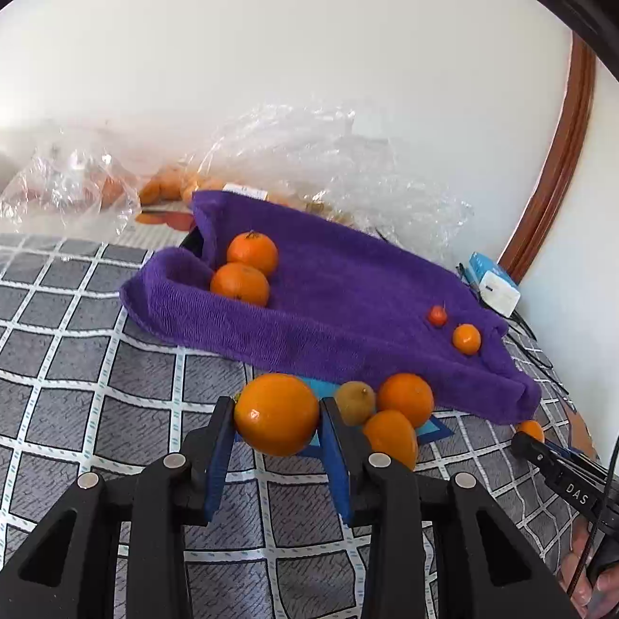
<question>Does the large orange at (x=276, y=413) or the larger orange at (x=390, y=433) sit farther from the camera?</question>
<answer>larger orange</answer>
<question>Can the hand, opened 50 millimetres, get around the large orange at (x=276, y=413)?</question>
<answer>Yep.</answer>
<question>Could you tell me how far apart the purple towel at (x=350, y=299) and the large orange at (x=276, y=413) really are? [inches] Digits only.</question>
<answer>7.5</answer>
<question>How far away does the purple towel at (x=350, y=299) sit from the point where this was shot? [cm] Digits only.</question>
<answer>26.6</answer>
